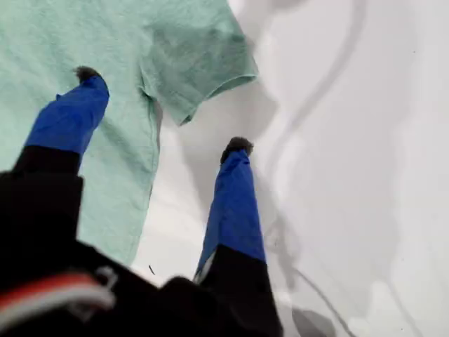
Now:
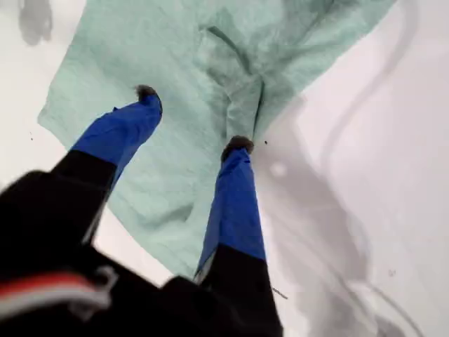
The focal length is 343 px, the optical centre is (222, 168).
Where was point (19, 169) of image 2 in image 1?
out of view
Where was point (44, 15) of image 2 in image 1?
out of view
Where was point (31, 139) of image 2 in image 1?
out of view
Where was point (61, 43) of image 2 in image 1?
out of view
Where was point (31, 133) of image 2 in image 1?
out of view
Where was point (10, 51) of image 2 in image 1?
out of view
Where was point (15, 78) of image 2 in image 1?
out of view
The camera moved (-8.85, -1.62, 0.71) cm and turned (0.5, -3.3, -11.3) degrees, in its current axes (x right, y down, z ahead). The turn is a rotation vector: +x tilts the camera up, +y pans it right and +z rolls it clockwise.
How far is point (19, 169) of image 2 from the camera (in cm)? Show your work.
In image 1: out of view, so can't triangulate
Depth by eye ≈ 43.9 cm
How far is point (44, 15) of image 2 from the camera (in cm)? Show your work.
In image 1: out of view, so can't triangulate
Depth by eye ≈ 35.0 cm
